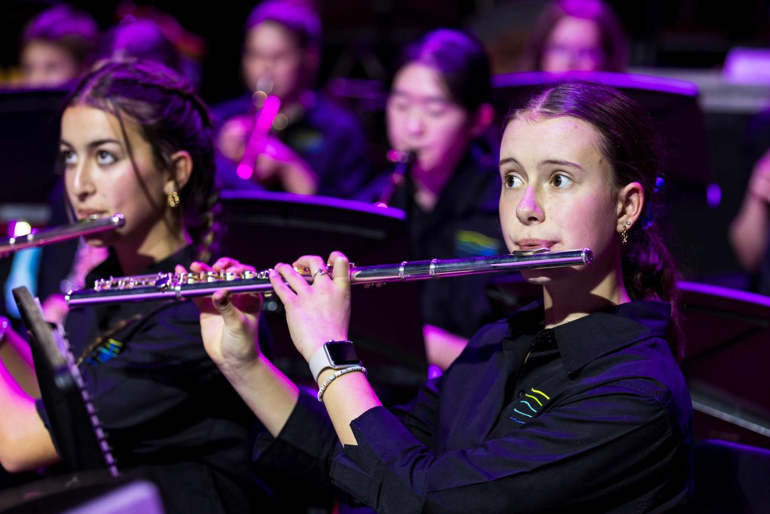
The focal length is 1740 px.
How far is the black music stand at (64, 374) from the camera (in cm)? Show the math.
Opposite edges: (19, 287), (93, 469)
Actual size ≈ 28.3 cm
Apparent size = √((93 − 19)² + (469 − 287)²) = 196 px
Distance from the camera = focal length × actual size / apparent size = 1740 × 28.3 / 196 = 251.2 cm
